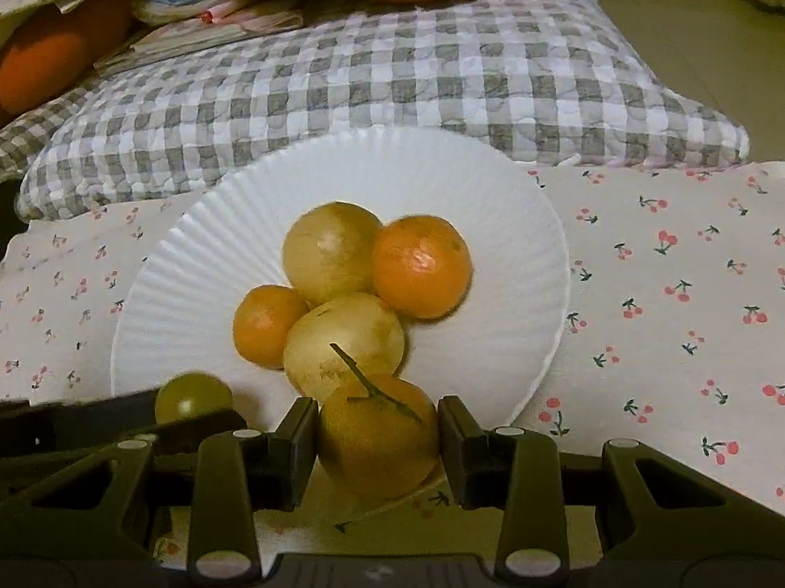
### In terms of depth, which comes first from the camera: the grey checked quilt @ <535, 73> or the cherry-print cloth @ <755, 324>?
the cherry-print cloth

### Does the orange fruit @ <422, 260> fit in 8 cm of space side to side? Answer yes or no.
yes

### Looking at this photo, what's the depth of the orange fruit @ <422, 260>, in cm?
about 21.7 cm

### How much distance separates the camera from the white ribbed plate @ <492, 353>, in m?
about 0.203 m

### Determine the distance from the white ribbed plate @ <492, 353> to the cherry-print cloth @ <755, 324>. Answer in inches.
about 5.7 in

